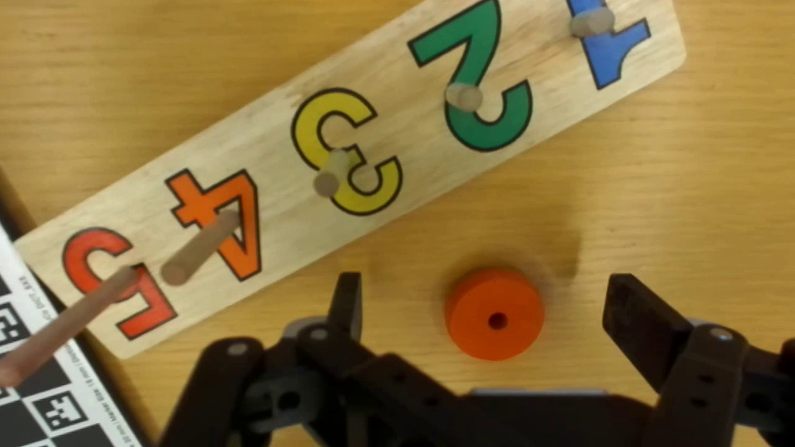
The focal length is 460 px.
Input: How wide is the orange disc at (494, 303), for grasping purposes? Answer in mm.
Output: 37 mm
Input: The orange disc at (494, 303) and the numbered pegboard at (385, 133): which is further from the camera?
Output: The orange disc
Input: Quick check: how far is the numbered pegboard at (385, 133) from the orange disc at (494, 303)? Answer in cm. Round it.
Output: 7 cm
